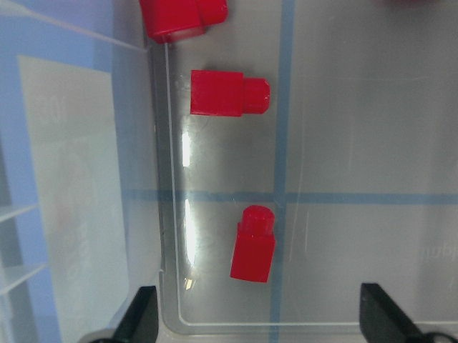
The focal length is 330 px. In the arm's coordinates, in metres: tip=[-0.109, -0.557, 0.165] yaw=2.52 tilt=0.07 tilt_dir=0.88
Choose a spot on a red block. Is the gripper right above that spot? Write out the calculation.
Red block: at (255, 243)
Going straight down, the gripper lands at: (248, 222)
Offset right in the image ~ 0.005 m
Offset up in the image ~ -0.015 m
Image right, in the arm's axes = (cos(yaw), sin(yaw)) = (cos(2.52), sin(2.52)) = (-0.813, 0.582)
Image up, in the arm's axes = (-sin(yaw), cos(yaw)) = (-0.582, -0.813)
Move = offset right * image right + offset up * image up = 0.005 * (-0.813, 0.582) + (-0.015) * (-0.582, -0.813) = (0.005, 0.015) m
Target = tip + move = (-0.109, -0.557) + (0.005, 0.015) = (-0.104, -0.542) m
Length of the move = sqrt(0.005**2 + 0.015**2) = 0.016 m
Lined up (within 0.02 m)? 0.016 < 0.02, so yes
